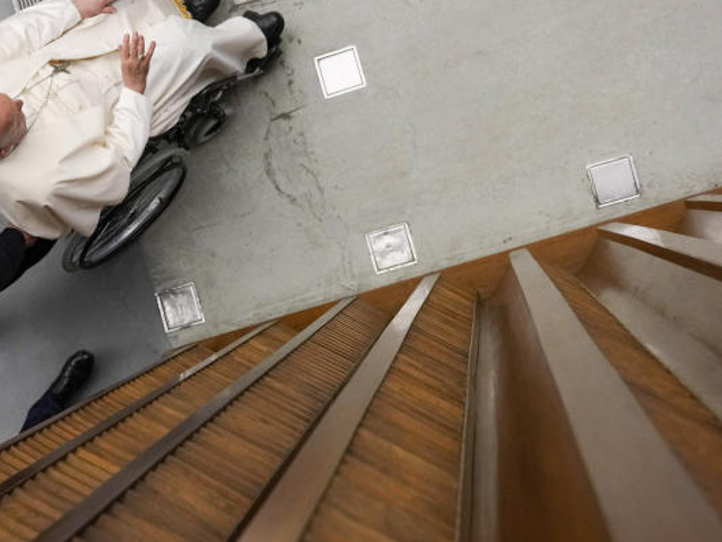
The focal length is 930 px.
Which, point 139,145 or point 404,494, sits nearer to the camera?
point 404,494

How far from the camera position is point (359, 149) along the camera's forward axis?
3857 millimetres

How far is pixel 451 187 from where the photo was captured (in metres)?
3.82

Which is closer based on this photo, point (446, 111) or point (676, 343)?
point (676, 343)

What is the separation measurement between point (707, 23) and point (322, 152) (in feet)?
5.09

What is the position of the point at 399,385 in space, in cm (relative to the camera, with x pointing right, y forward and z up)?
(8, 211, -26)

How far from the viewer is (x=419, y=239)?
383 cm

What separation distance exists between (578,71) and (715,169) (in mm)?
649

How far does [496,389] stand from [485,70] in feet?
6.76

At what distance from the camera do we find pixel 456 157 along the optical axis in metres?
3.82

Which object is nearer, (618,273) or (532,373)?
(532,373)

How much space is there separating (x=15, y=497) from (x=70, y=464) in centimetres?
20

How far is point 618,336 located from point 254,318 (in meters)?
2.09

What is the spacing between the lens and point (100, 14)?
317 cm

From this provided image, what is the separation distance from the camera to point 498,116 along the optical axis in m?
3.81

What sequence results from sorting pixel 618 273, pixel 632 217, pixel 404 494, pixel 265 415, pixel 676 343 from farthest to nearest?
pixel 632 217 → pixel 618 273 → pixel 265 415 → pixel 676 343 → pixel 404 494

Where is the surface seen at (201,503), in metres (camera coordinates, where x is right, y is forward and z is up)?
(-0.31, 1.75, -0.45)

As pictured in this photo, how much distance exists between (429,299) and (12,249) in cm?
144

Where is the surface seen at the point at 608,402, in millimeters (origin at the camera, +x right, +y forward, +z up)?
(338, 1316, -181)

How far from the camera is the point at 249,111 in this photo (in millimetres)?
3885

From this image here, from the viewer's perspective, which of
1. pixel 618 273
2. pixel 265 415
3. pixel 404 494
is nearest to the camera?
pixel 404 494

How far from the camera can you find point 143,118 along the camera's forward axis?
3065mm

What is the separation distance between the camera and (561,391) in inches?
55.7
